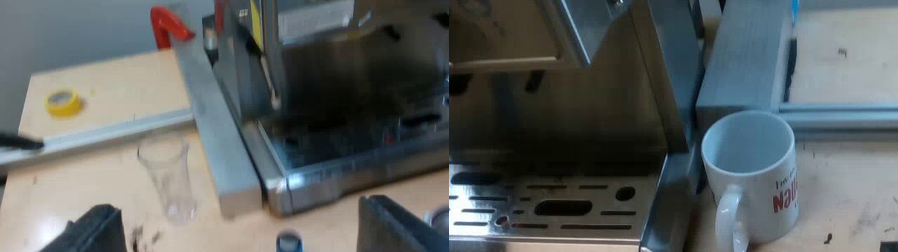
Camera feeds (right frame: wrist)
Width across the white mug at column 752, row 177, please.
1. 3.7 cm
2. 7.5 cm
2. 7.5 cm
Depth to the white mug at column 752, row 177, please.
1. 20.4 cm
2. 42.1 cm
2. 42.1 cm
